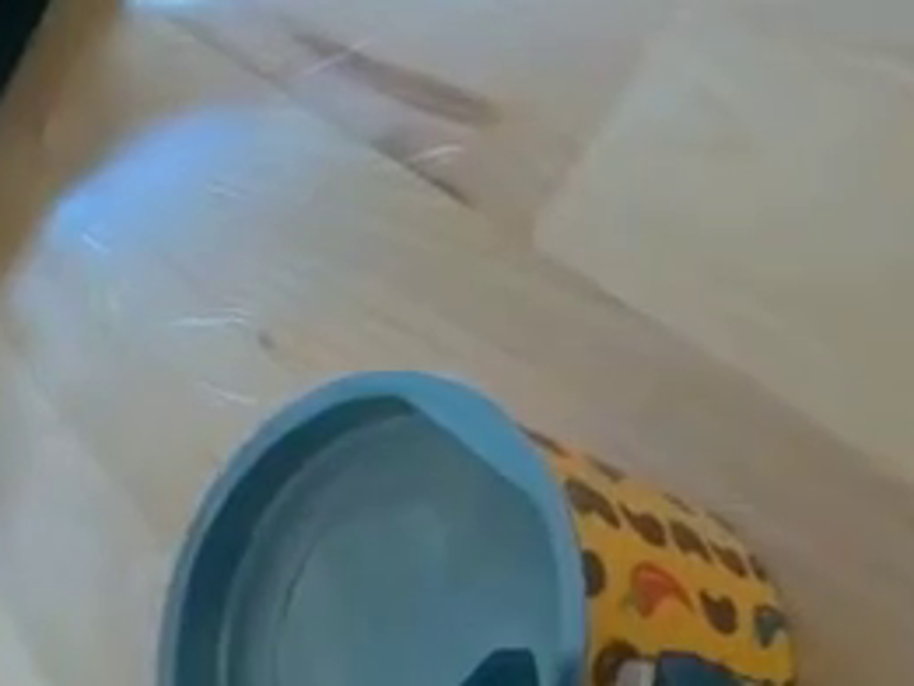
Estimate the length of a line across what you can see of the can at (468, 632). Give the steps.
Actual size ≈ 8.1 cm
Edge pixels: (166, 616), (788, 650)
Size in the image = √((788 - 166)² + (650 - 616)²) = 623 px
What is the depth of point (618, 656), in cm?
11.3
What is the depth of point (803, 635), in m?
0.156
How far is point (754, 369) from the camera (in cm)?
16.9
